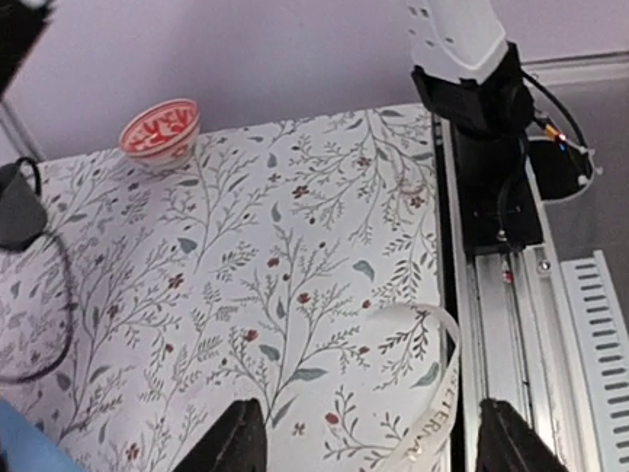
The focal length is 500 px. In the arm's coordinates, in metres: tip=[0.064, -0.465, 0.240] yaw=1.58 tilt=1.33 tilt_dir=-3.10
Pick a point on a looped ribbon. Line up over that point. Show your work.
Looped ribbon: pixel (407, 466)
Going straight down, the gripper lands: below the picture
Gap right in the picture ≈ -0.016 m
Gap up in the picture ≈ 0.060 m
Picture right, in the arm's axes = (cos(yaw), sin(yaw)) = (cos(1.58), sin(1.58)) = (-0.009, 1.000)
Picture up, in the arm's axes = (-sin(yaw), cos(yaw)) = (-1.000, -0.009)
Move = gap right · picture right + gap up · picture up = -0.016 · (-0.009, 1.000) + 0.060 · (-1.000, -0.009) = (-0.060, -0.017) m
New position = tip + move = (0.064, -0.465) + (-0.060, -0.017) = (0.004, -0.482) m
Distance to move = √((-0.060)² + (-0.017)²) = 0.062 m
Lined up to begin with (within 0.02 m)? 0.062 ≥ 0.02, so no
